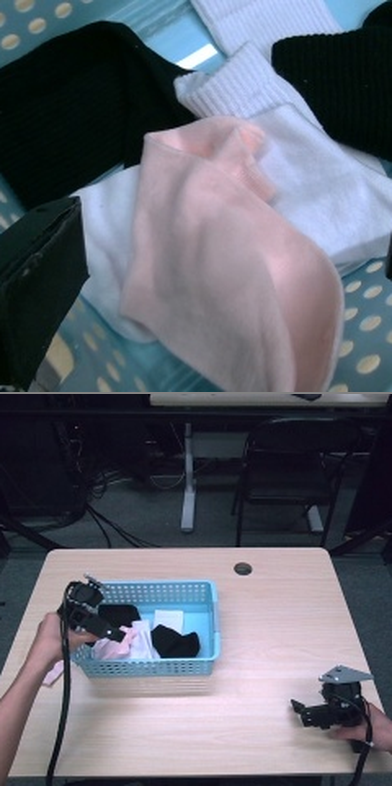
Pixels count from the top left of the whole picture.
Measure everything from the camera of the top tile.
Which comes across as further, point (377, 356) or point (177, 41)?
point (177, 41)

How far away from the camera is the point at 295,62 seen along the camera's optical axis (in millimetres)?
172

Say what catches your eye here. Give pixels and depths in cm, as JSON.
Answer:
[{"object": "white sock", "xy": [332, 183], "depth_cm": 16.0}, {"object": "pink sock", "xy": [226, 270], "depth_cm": 13.8}]

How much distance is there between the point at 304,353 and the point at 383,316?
0.037 meters

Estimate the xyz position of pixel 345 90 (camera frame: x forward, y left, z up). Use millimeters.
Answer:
(167, -71, 50)

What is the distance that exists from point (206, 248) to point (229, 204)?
2.1cm

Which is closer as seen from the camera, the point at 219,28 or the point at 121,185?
the point at 121,185

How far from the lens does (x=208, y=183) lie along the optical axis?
0.148 metres

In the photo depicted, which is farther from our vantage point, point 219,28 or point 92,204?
point 219,28

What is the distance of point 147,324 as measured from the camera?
0.155 metres

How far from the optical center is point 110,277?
168 mm

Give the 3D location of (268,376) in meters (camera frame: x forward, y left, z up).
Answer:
(0.123, -0.025, -0.063)

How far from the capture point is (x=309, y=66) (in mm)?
171

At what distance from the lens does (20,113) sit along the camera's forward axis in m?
0.179

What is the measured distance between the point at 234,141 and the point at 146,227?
0.055m

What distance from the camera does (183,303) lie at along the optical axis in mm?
144

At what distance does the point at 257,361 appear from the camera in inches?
4.94

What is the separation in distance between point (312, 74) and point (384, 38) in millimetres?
39
